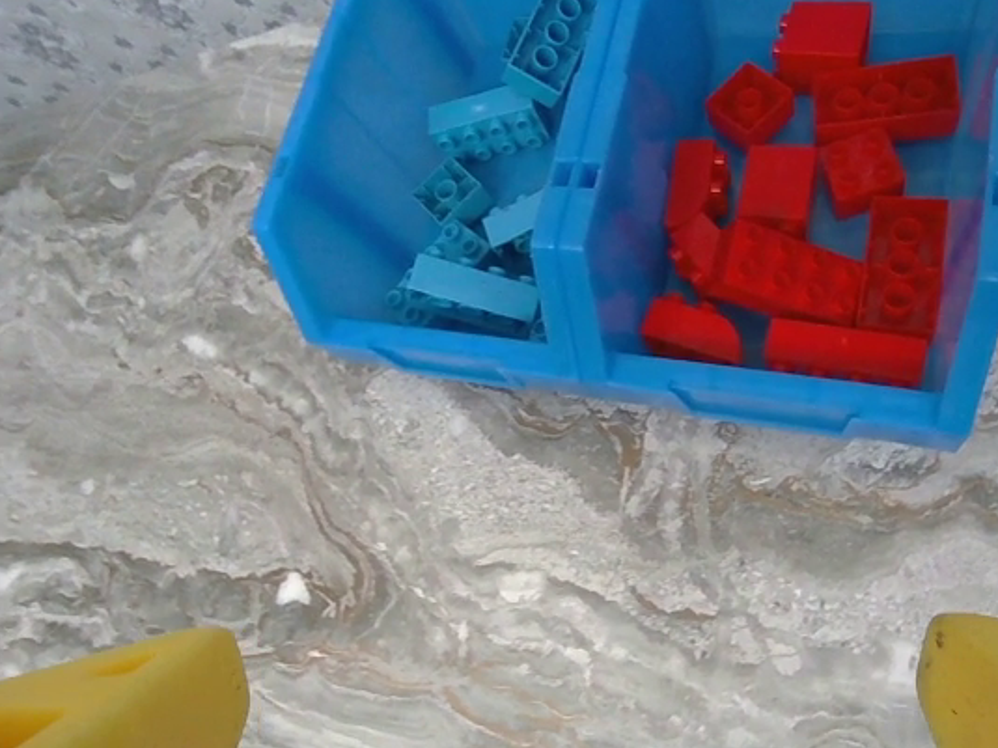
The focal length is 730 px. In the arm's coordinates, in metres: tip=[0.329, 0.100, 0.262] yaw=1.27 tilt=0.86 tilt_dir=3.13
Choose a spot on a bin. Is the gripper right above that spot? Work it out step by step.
Bin: pixel (581, 211)
Where the gripper would land: (762, 654)
Error right in the picture ≈ -0.039 m
Error up in the picture ≈ 0.156 m
Picture right, in the arm's axes = (cos(yaw), sin(yaw)) = (cos(1.27), sin(1.27)) = (0.296, 0.955)
Picture up, in the arm's axes = (-sin(yaw), cos(yaw)) = (-0.955, 0.296)
Move = error right · picture right + error up · picture up = -0.039 · (0.296, 0.955) + 0.156 · (-0.955, 0.296) = (-0.161, 0.009) m
Target = tip + move = (0.329, 0.100) + (-0.161, 0.009) = (0.168, 0.109) m
Length of the move = √((-0.161)² + 0.009²) = 0.161 m
Lined up (within 0.02 m)? 0.161 ≥ 0.02, so no
